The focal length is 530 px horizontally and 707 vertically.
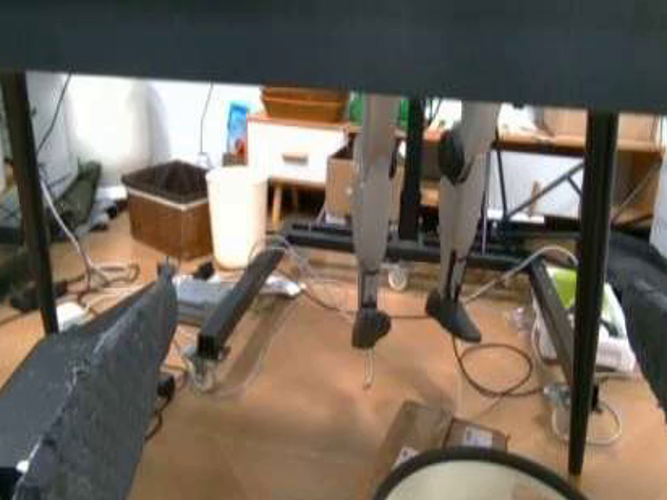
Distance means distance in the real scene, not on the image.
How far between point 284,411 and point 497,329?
2.802 ft

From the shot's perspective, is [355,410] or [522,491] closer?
[522,491]

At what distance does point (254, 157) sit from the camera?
2.568 m

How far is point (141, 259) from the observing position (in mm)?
2216

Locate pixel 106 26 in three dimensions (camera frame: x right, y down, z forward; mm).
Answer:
(-103, -76, 243)

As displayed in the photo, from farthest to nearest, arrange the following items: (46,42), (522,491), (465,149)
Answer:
(465,149) > (522,491) > (46,42)

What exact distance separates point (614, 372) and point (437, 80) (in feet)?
5.475

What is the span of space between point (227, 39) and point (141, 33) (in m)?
0.042

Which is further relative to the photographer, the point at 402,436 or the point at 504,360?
the point at 504,360

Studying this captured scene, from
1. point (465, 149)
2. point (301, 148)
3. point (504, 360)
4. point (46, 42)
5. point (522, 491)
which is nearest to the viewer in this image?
point (46, 42)

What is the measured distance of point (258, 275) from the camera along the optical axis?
1.698 metres

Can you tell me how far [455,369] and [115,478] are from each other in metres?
1.603

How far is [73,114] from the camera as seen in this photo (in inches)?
101.24

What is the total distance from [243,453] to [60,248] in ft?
4.725

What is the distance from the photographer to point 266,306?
74.37 inches

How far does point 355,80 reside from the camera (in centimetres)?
22.6

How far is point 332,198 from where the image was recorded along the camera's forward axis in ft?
7.542

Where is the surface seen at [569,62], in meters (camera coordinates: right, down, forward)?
(0.091, -0.054, 0.200)

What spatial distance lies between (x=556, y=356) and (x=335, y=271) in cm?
89.9

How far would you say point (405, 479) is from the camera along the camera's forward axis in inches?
21.11

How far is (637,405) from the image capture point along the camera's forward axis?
146.9 cm

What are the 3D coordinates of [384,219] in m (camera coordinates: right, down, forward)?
(0.121, -0.053, 1.222)

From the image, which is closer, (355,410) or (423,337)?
(355,410)
